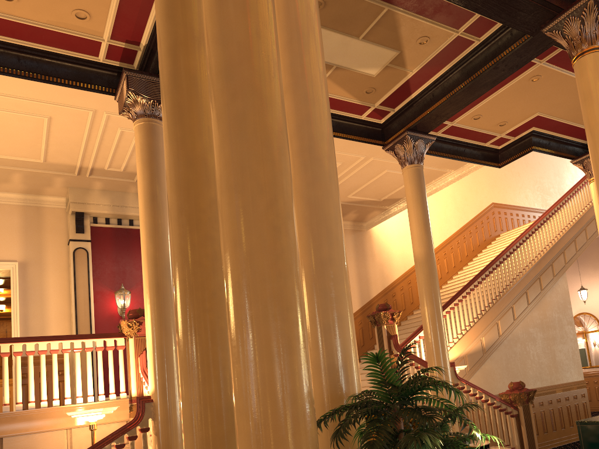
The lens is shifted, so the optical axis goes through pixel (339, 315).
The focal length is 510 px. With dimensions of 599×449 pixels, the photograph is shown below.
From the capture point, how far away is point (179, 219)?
2.91 metres

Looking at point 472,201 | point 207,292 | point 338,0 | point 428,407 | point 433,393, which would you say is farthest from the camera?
point 472,201

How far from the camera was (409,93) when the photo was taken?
779 cm

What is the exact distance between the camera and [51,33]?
5679 millimetres

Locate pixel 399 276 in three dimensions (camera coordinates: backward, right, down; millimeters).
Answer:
(-14664, 1705, -1120)

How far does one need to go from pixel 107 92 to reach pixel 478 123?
599 centimetres

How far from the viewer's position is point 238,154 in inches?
87.0

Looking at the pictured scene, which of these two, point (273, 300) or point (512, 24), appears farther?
point (512, 24)

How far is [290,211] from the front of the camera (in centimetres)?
227

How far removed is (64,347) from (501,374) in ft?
26.8

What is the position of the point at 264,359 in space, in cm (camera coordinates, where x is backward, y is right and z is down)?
(-208, -31, 18)

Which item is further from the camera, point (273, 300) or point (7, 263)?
point (7, 263)

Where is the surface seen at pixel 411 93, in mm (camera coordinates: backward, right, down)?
(-7781, 1054, -3396)

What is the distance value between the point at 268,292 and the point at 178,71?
5.76ft

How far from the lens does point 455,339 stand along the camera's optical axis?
1010cm

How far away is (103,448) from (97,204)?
20.7 feet

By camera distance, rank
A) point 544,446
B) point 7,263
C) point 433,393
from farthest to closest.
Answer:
point 544,446 → point 7,263 → point 433,393

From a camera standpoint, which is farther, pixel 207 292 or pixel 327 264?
pixel 327 264

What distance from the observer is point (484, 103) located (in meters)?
8.28

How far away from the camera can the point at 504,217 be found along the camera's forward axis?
17648mm

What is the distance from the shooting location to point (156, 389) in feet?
18.7

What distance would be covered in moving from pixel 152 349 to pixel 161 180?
204 centimetres

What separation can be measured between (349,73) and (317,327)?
5155 mm
